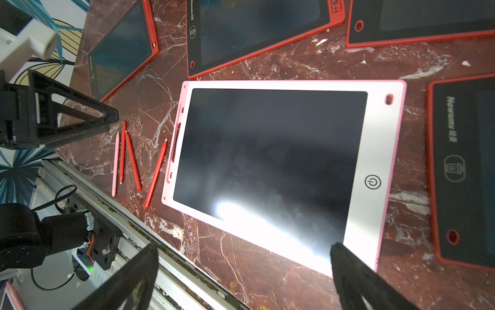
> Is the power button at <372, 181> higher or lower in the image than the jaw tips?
In the image, the power button at <372, 181> appears higher than the jaw tips.
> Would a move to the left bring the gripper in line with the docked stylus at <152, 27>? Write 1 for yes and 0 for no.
1
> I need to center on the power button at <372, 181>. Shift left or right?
From what I can see, right.
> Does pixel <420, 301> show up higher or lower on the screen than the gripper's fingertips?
Pixel <420, 301> is lower in the photo.
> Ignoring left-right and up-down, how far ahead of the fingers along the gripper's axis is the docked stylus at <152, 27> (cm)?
Around 33.1 cm forward.
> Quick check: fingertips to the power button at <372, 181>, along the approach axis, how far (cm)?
Still 7.6 cm.
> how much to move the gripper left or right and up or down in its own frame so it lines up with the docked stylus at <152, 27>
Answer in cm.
Shift 17.6 cm left and 13.9 cm up.
